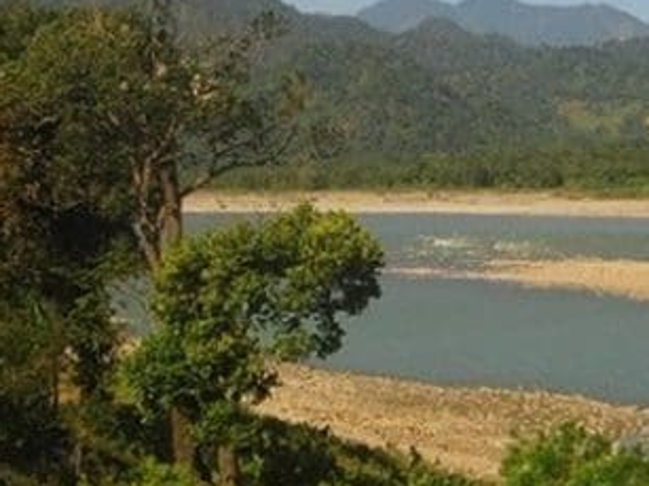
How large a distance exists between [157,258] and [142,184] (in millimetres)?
1118

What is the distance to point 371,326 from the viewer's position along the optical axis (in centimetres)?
5368

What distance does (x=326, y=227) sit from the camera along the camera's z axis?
1910 cm

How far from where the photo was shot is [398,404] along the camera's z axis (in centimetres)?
3726

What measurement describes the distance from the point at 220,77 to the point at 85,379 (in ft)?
16.8

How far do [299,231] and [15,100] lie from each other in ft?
17.2

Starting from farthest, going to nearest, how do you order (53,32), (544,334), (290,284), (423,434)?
(544,334) → (423,434) → (53,32) → (290,284)

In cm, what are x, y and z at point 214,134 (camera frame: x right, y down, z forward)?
(-170, -168, 2342)

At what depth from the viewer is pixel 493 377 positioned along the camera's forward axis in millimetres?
42974

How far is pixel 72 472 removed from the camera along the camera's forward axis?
20.7m

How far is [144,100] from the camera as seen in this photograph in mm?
22065

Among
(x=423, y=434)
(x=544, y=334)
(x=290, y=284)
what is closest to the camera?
(x=290, y=284)

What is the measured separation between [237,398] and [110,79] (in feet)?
17.0

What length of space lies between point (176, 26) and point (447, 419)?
607 inches

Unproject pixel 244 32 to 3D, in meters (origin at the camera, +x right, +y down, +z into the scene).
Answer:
(-1.21, -3.17, 22.78)

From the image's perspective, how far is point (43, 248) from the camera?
22654 mm

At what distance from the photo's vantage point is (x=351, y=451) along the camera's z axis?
27.2 meters

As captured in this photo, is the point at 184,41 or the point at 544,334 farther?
the point at 544,334

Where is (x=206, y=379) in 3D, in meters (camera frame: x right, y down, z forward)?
(-1.51, 1.74, 19.43)

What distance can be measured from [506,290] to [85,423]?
1683 inches

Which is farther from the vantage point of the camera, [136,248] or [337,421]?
[337,421]

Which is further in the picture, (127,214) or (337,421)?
(337,421)

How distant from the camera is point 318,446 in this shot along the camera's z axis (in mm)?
24073
